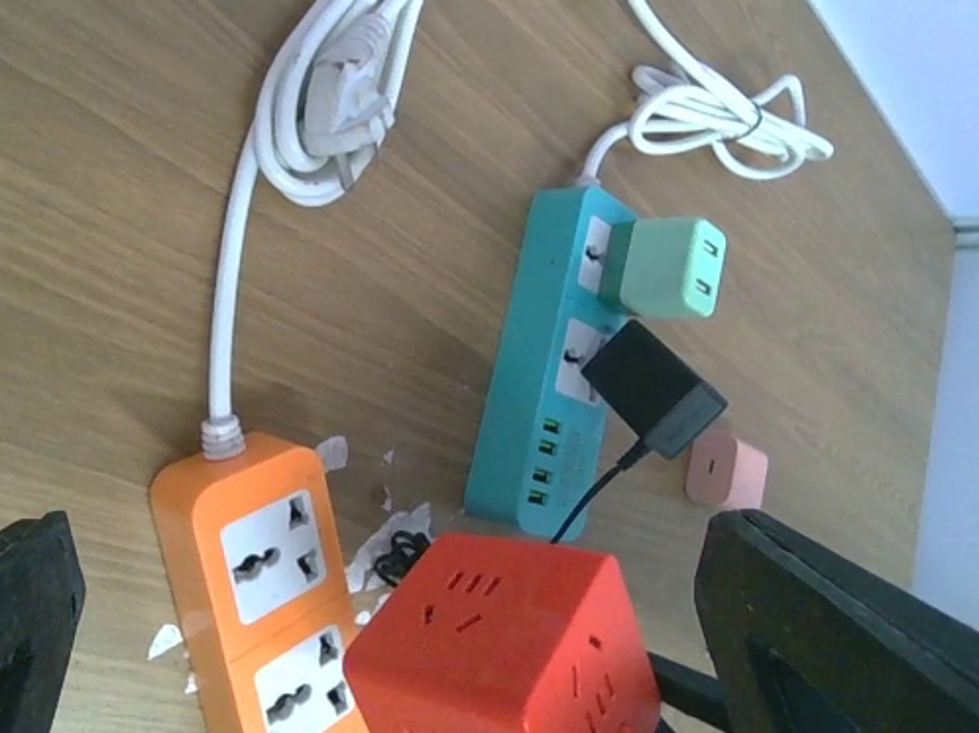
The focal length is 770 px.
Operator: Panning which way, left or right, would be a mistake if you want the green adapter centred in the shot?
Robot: Left
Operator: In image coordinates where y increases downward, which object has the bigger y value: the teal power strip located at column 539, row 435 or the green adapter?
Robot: The teal power strip
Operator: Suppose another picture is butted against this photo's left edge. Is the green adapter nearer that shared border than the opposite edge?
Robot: No
